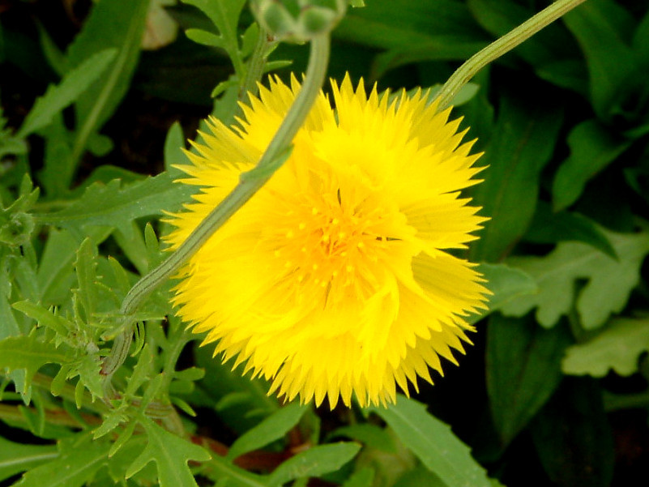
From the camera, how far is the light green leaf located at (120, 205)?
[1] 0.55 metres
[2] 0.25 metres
2
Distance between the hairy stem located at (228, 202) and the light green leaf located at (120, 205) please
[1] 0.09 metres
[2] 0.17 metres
1
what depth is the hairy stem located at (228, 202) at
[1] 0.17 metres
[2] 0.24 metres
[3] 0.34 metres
1
